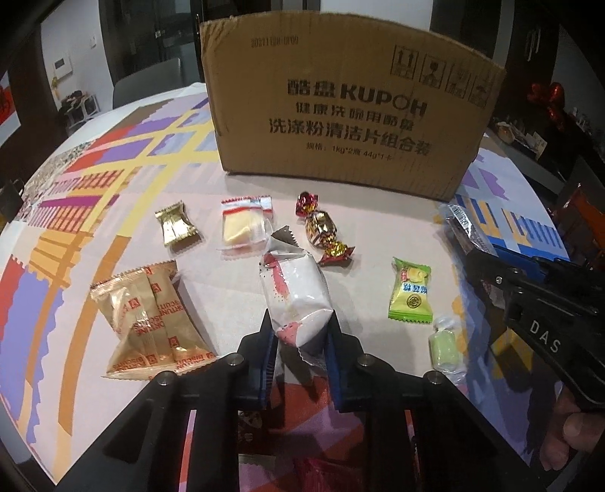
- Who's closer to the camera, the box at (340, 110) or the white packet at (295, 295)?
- The white packet sits closer.
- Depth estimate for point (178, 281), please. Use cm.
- Approximately 15.0 centimeters.
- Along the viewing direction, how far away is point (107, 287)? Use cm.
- The camera is 10.6 centimeters from point (107, 287).
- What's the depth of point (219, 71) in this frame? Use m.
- It's roughly 0.124 meters from the lens.
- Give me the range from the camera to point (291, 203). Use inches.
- It's 7.6 inches away.
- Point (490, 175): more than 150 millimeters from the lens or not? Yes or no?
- yes
